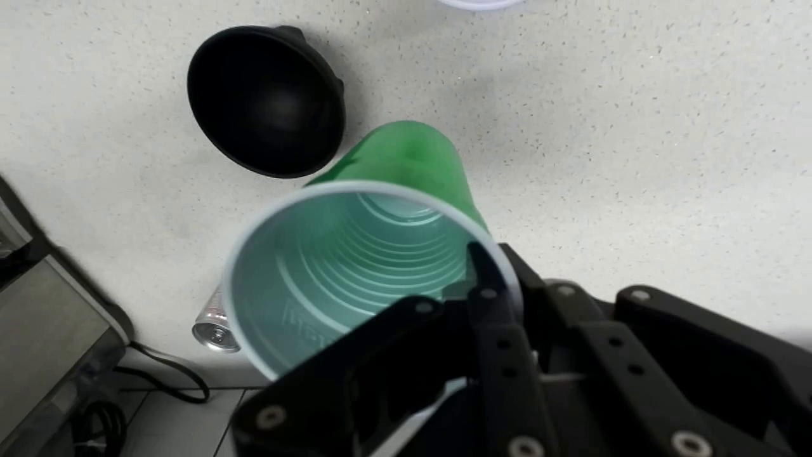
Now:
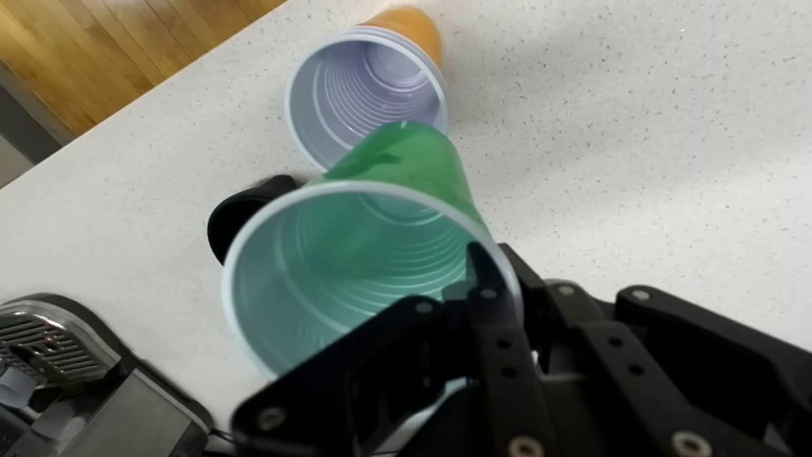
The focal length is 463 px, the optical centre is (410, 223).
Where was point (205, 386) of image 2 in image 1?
[133, 289]
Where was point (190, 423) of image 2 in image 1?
[108, 328]
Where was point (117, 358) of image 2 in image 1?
[26, 238]
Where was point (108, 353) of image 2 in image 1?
[17, 230]
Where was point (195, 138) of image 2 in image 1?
out of view
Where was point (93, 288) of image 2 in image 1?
[7, 144]
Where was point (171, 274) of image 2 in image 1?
[117, 140]
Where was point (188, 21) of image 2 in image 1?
out of view
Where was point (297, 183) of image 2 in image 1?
[306, 42]
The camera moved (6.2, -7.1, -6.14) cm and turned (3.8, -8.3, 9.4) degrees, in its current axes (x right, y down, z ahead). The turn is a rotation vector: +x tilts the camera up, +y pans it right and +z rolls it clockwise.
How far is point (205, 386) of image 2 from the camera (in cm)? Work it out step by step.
Match in image 1: (133, 289)
Lens distortion: small
Corrected for the turn = (133, 289) rotated by (-3.8, 8.3, -9.4) degrees = (230, 352)
Disparity in y = 352 - 386 = -34 px
Pixels from centre = 352 - 223 = 129 px
Depth = (focal length * move down - pixels from centre * move ahead) / disparity = (463 * (-7.1) - 129 * (-6.14)) / (-34) = (-3287.3 - (-792.06)) / (-34) = -2495.24 / (-34) = 73.4 cm
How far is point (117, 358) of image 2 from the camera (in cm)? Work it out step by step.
Match in image 1: (26, 238)
Lens distortion: small
Corrected for the turn = (26, 238) rotated by (-3.8, 8.3, -9.4) degrees = (134, 318)
Disparity in y = 318 - 358 = -40 px
Pixels from centre = 318 - 223 = 95 px
Depth = (focal length * move down - pixels from centre * move ahead) / disparity = (463 * (-7.1) - 95 * (-6.14)) / (-40) = (-3287.3 - (-583.3)) / (-40) = -2704 / (-40) = 67.6 cm
